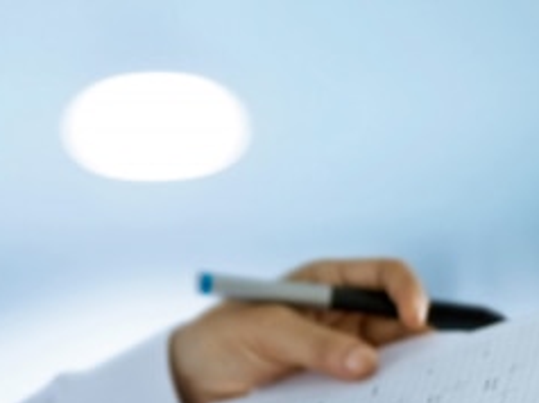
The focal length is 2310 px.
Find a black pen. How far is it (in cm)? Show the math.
Pixel: (343, 299)
Opposite edges: (198, 281), (501, 320)
Apparent size = √((501 - 198)² + (320 - 281)²) = 305 px
Real size ≈ 14.9 cm
Distance from the camera = focal length × real size / apparent size = 2310 × 14.9 / 305 = 112.8 cm
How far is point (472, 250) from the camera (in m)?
1.442
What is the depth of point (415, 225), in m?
1.454
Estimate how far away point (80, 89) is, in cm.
141.9
